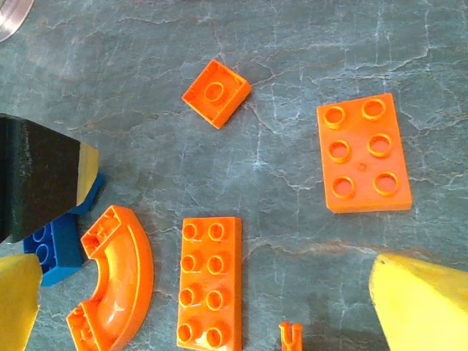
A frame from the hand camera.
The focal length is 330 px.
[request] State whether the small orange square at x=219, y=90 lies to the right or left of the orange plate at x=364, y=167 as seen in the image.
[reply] left
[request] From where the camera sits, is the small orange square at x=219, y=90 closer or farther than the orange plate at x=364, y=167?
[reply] farther
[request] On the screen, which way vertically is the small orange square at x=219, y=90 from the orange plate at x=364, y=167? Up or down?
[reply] up
